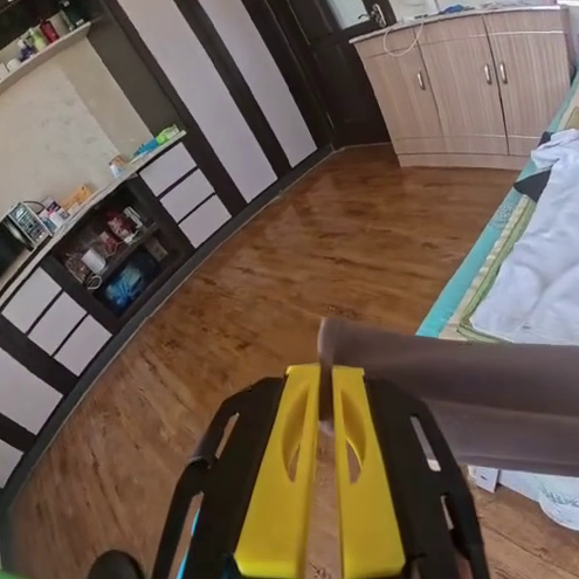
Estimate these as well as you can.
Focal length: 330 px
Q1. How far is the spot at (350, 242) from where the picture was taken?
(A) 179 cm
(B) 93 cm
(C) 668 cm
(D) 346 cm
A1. (A)

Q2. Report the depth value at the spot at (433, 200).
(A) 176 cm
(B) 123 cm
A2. (A)

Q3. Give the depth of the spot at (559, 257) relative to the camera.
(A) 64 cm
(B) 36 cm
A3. (B)

